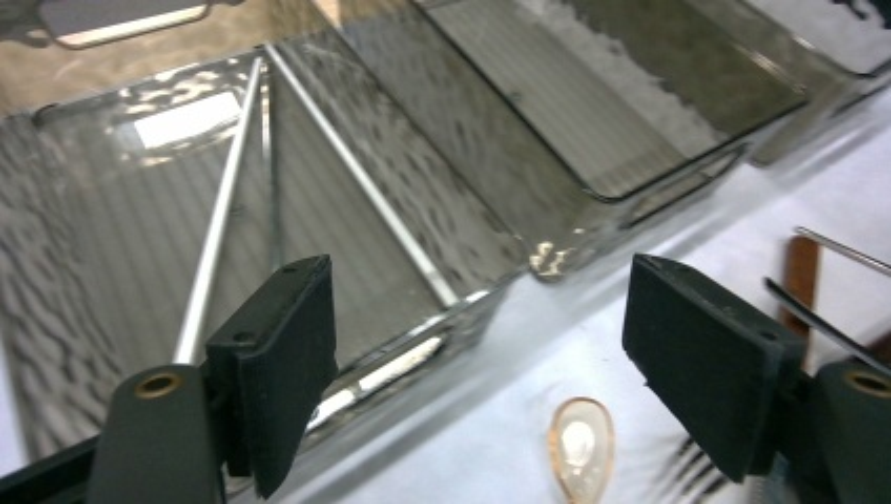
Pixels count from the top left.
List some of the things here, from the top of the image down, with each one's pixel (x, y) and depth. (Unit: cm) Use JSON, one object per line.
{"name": "clear plastic bin", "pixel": [578, 122], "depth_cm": 31.2}
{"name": "clear plastic bin", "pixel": [114, 158], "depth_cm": 25.5}
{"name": "thin metal rod", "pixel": [276, 250], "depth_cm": 23.6}
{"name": "brown wooden handle", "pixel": [801, 267], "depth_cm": 25.8}
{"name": "thin metal rod", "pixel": [776, 290], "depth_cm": 22.9}
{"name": "thin metal rod", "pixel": [190, 334], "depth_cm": 20.7}
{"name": "metal fork", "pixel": [690, 475], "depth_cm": 20.2}

